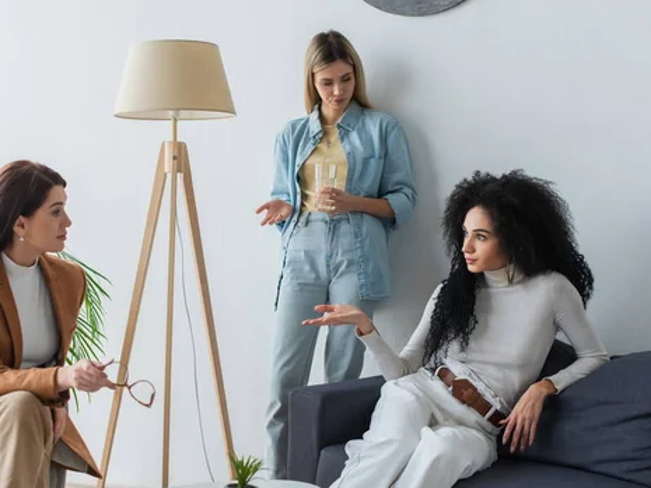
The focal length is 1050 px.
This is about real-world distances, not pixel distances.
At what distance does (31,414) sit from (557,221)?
1.52 meters

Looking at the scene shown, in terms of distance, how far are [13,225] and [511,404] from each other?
1445 mm

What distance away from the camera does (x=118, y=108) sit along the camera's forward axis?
11.5 ft

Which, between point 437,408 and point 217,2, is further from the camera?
point 217,2

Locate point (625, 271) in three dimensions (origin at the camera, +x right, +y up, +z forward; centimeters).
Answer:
(90, -8, 320)

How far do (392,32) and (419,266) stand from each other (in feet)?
2.65

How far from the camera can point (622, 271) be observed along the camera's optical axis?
3.20m

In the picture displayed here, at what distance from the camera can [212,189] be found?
4.09m

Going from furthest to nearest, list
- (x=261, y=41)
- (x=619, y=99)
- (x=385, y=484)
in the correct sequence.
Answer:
(x=261, y=41)
(x=619, y=99)
(x=385, y=484)

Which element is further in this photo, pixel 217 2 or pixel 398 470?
pixel 217 2

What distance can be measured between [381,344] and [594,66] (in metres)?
1.07

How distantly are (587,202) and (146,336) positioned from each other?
6.24 feet

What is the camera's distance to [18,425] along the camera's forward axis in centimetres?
244

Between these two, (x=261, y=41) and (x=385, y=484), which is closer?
(x=385, y=484)

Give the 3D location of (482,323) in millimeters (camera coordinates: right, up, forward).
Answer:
(450, -229, 3045)

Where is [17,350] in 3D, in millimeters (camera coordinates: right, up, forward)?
(-801, -277, 2717)

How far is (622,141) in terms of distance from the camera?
3.17 m

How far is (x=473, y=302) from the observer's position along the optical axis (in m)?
3.05

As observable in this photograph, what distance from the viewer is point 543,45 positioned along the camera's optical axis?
3317 mm

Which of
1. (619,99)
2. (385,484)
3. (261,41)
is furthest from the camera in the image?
(261,41)

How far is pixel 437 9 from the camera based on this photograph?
11.5ft

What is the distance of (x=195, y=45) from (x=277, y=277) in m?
0.96

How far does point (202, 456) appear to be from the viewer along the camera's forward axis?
417cm
